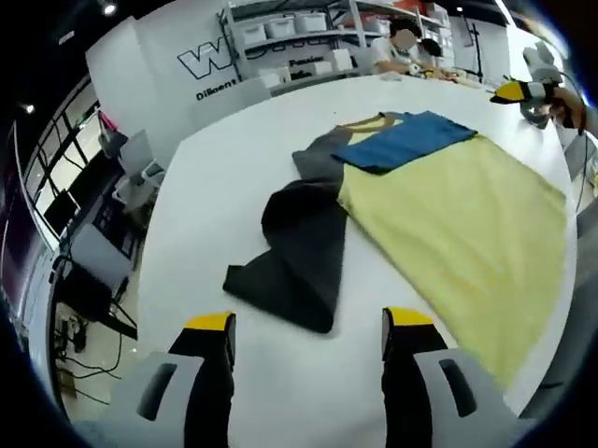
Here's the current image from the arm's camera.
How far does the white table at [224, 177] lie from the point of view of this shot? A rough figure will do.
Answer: 33 centimetres
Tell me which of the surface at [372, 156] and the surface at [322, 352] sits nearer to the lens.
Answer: The surface at [322, 352]
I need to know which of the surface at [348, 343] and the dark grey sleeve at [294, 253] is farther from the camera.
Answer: The dark grey sleeve at [294, 253]
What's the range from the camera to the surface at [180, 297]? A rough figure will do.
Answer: 18 centimetres
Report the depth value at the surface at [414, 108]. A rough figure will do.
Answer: 39 centimetres
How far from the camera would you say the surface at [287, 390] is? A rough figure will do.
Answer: 10 centimetres
